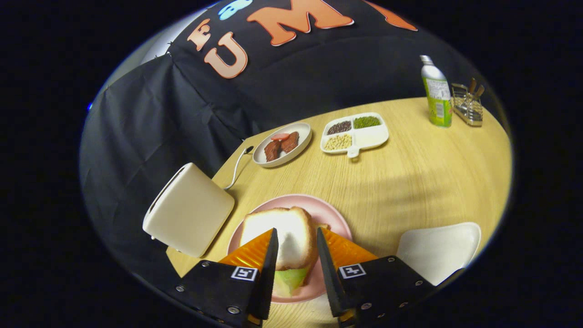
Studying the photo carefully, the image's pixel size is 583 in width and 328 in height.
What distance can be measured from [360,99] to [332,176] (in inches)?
17.52

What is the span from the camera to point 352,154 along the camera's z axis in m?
0.262

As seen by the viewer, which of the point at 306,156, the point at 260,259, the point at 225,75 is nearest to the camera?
the point at 260,259

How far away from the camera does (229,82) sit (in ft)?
2.269

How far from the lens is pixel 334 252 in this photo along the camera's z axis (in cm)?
9.2

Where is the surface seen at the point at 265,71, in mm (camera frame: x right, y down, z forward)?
(-142, -535, 552)

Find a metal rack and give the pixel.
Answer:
(472, 107)

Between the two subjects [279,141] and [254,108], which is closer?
[279,141]

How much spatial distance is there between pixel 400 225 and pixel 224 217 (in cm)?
35.4

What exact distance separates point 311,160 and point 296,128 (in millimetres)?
214

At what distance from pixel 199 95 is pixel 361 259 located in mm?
1326

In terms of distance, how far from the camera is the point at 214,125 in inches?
37.72

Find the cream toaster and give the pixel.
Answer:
[189,209]

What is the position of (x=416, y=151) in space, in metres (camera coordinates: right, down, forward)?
(0.216, -0.038, 0.202)

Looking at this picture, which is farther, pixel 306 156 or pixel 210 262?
pixel 306 156

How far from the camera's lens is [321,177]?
0.288 meters

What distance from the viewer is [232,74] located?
628 millimetres

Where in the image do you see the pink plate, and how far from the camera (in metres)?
(335, 216), 0.182 metres

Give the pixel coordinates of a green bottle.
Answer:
(436, 93)

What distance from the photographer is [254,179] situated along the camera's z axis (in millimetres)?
412

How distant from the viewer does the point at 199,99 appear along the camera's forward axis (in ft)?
2.797

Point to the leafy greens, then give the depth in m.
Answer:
(288, 280), 0.132 m
